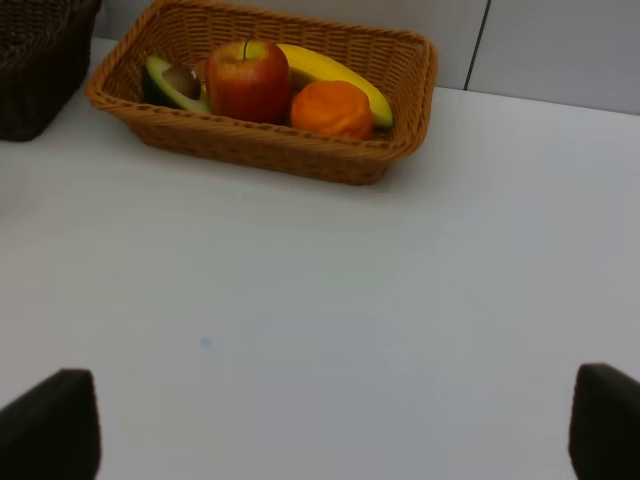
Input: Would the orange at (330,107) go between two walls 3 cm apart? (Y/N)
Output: N.
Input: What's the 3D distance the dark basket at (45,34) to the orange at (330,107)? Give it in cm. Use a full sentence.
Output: Between the dark basket at (45,34) and the orange at (330,107), the distance is 25.5 cm.
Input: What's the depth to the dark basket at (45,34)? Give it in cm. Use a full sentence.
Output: The camera sees the dark basket at (45,34) at a depth of 52.8 cm.
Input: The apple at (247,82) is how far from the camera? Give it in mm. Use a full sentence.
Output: The camera is separated from the apple at (247,82) by 525 mm.
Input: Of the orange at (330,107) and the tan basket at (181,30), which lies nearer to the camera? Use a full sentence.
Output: Comparing the orange at (330,107) with the tan basket at (181,30), the nearer to the camera is the orange.
